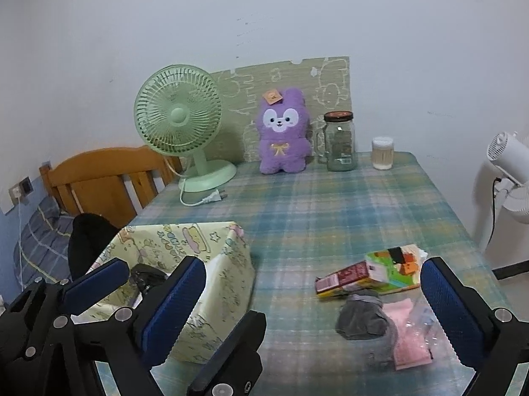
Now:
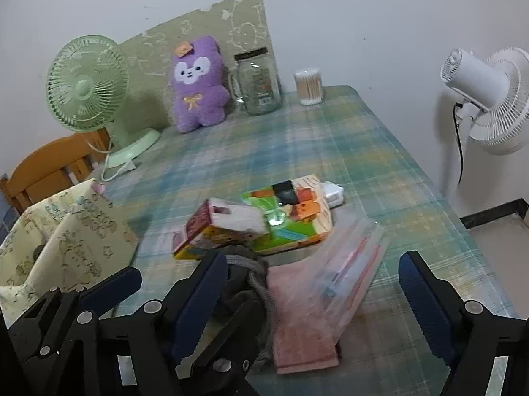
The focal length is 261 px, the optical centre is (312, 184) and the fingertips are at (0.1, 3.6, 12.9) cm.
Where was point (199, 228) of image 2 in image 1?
[355, 278]
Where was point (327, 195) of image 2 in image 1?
[420, 258]
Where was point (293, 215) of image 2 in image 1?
[401, 271]
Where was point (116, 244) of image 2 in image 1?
[247, 278]
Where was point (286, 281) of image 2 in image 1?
[398, 314]
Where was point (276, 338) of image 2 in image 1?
[395, 347]
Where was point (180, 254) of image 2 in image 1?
[325, 293]
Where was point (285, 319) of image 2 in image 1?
[400, 336]
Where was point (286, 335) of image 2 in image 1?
[401, 346]
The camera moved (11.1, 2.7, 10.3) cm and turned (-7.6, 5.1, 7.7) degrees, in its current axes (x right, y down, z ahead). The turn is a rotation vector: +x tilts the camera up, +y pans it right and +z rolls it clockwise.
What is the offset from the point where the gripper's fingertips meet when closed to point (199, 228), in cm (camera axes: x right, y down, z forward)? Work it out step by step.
Same point in image 1: (355, 278)
Lens distortion: too large to triangulate
Depth: about 16.8 cm
Right of the camera: about -7.9 cm
Down from the camera: about 3.0 cm
From the fingertips = (right, down, depth) - fingertips = (-7.9, 3.0, 16.8) - (0.1, 3.6, 12.9) = (-8.0, -0.6, 3.9) cm
Between the fingers? no
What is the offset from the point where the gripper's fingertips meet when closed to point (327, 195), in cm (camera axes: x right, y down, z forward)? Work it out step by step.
Same point in image 1: (420, 258)
Lens distortion: too large to triangulate
Depth: about 24.8 cm
Right of the camera = (x - centre x) * depth / focal length = (327 - 312) * 24.8 / 261 = 1.4 cm
Down from the camera = (y - centre y) * depth / focal length = (195 - 184) * 24.8 / 261 = 1.0 cm
From the fingertips = (right, down, depth) - fingertips = (1.4, 1.0, 24.8) - (0.1, 3.6, 12.9) = (1.3, -2.6, 11.9) cm
Between the fingers? no
